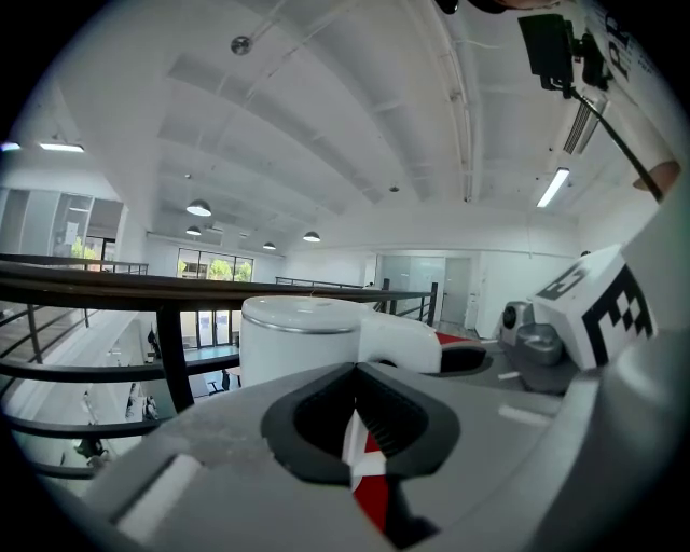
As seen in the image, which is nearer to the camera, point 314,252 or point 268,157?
point 268,157

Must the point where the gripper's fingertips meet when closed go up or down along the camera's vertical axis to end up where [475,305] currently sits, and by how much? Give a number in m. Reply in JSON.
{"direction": "down", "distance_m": 0.707}

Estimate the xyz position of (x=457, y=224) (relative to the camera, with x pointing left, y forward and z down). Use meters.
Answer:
(-2.614, 3.464, -1.359)

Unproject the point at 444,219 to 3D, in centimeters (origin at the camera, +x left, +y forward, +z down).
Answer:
(-236.9, 364.5, -153.8)

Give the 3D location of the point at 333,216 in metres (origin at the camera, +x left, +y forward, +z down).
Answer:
(0.615, 5.629, -2.314)

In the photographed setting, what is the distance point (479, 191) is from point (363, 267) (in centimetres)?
375.2

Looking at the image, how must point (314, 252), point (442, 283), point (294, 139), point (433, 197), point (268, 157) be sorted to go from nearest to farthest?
point (294, 139)
point (268, 157)
point (433, 197)
point (442, 283)
point (314, 252)

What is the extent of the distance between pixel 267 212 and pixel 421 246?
5379mm

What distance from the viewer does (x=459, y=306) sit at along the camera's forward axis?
191.11 inches

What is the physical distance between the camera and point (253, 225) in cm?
580.2

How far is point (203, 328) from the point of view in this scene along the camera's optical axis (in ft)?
17.340

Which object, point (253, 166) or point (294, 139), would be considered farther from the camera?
point (253, 166)

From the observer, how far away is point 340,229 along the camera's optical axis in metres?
5.477

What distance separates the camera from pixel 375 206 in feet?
15.499

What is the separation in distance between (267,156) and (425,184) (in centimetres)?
370.1

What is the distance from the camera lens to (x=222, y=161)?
2688mm

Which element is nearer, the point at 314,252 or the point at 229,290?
the point at 229,290

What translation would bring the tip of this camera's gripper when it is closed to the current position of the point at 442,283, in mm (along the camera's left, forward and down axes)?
(-3171, 5108, 45)

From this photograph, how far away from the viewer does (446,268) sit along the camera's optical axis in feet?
16.853

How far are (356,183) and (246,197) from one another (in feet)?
11.030

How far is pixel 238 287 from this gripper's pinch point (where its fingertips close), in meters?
0.433

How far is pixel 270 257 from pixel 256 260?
0.629 metres

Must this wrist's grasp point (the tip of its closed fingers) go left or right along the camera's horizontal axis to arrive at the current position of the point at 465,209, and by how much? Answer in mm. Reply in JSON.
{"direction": "right", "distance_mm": 2790}

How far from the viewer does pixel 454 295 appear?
4.986m

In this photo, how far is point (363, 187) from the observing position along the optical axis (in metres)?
3.911

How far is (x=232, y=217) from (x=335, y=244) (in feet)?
13.649

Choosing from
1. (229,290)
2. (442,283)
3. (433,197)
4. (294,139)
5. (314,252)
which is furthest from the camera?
(314,252)
